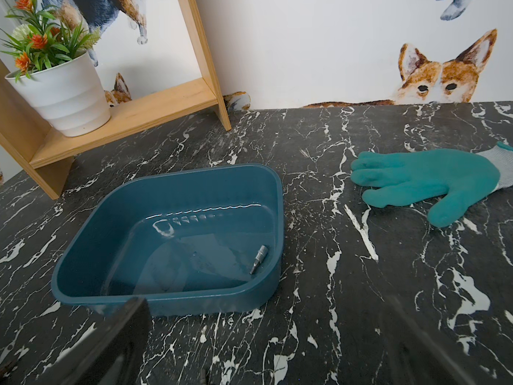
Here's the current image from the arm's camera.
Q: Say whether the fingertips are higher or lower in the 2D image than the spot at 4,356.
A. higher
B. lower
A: A. higher
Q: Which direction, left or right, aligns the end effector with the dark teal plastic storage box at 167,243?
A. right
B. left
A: B. left
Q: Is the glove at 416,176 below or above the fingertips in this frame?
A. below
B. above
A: B. above
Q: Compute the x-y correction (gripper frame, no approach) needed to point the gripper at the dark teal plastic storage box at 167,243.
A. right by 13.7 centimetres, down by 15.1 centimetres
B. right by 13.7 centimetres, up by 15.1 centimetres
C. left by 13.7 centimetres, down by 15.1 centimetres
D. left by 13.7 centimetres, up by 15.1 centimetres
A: C. left by 13.7 centimetres, down by 15.1 centimetres
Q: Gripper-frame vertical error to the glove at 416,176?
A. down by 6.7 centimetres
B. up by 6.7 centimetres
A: A. down by 6.7 centimetres
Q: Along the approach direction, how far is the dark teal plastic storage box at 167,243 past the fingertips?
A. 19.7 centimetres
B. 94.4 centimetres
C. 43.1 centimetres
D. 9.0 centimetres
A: A. 19.7 centimetres
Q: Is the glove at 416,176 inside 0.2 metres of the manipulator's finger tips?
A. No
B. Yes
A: A. No
